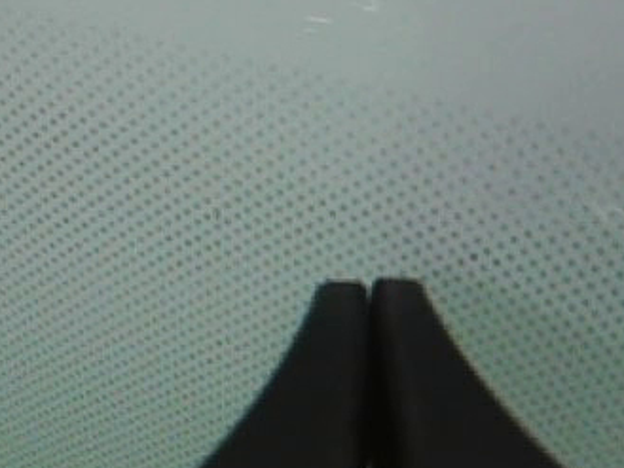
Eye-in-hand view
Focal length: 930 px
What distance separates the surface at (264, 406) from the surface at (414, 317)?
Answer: 2.3 cm.
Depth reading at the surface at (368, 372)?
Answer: 9.9 cm.
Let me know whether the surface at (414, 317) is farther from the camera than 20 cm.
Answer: No.
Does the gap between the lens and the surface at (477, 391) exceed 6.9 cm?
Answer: Yes.
